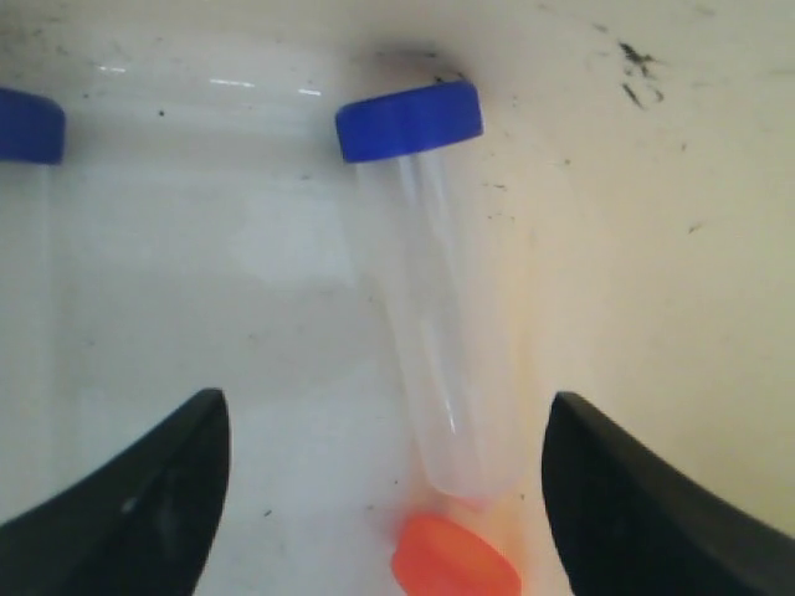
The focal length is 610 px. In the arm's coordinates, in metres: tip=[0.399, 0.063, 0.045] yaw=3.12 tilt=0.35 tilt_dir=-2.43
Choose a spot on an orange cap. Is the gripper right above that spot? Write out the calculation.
Orange cap: at (452, 563)
Going straight down, the gripper lands at: (346, 370)
Error right in the picture ≈ 0.025 m
Error up in the picture ≈ -0.046 m
Picture right, in the arm's axes = (cos(yaw), sin(yaw)) = (cos(3.12), sin(3.12)) = (-1.000, 0.022)
Picture up, in the arm's axes = (-sin(yaw), cos(yaw)) = (-0.022, -1.000)
Move = error right · picture right + error up · picture up = 0.025 · (-1.000, 0.022) + (-0.046) · (-0.022, -1.000) = (-0.024, 0.047) m
Target = tip + move = (0.399, 0.063) + (-0.024, 0.047) = (0.375, 0.110) m
Length of the move = √((-0.024)² + 0.047²) = 0.053 m
Lined up (within 0.02 m)? 0.053 ≥ 0.02, so no
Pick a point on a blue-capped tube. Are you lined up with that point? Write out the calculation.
Blue-capped tube: at (429, 360)
Going straight down, the gripper lands at: (346, 370)
Error right in the picture ≈ 0.023 m
Error up in the picture ≈ 0.001 m
Picture right, in the arm's axes = (cos(yaw), sin(yaw)) = (cos(3.12), sin(3.12)) = (-1.000, 0.022)
Picture up, in the arm's axes = (-sin(yaw), cos(yaw)) = (-0.022, -1.000)
Move = error right · picture right + error up · picture up = 0.023 · (-1.000, 0.022) + 0.001 · (-0.022, -1.000) = (-0.023, 0.000) m
Target = tip + move = (0.399, 0.063) + (-0.023, 0.000) = (0.376, 0.063) m
Length of the move = √((-0.023)² + 0.000²) = 0.023 m
Lined up (within 0.02 m)? 0.023 ≥ 0.02, so no
